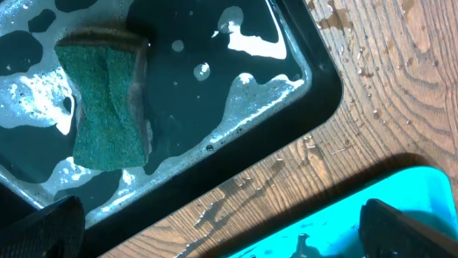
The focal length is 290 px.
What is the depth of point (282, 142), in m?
0.208
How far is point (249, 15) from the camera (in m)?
0.198
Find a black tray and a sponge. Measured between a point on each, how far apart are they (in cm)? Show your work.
Black tray: at (291, 31), depth ≈ 20.3 cm
Sponge: at (106, 105), depth ≈ 18.4 cm
Gap in the image plane ≈ 13.6 cm
Depth gap = 20.3 − 18.4 = 1.9 cm
Distance = √(gap in the image plane² + depth gap²) = √(13.6² + 1.9²) = 13.7 cm
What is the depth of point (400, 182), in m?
0.289
